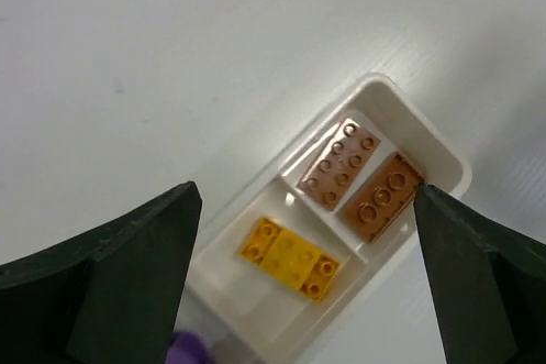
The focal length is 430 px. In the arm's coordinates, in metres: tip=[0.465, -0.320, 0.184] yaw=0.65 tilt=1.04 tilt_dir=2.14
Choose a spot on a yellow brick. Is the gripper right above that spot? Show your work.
Yellow brick: at (290, 258)
Going straight down, the gripper lands at: (284, 202)
Gap right in the image ≈ 0.004 m
Gap up in the image ≈ -0.038 m
Image right, in the arm's axes = (cos(yaw), sin(yaw)) = (cos(0.65), sin(0.65)) = (0.796, 0.605)
Image up, in the arm's axes = (-sin(yaw), cos(yaw)) = (-0.605, 0.796)
Move = gap right × image right + gap up × image up = 0.004 × (0.796, 0.605) + (-0.038) × (-0.605, 0.796) = (0.026, -0.028) m
New position = tip + move = (0.465, -0.320) + (0.026, -0.028) = (0.491, -0.348) m
Distance to move = √(0.026² + (-0.028)²) = 0.038 m
Lined up (within 0.02 m)? 0.038 ≥ 0.02, so no
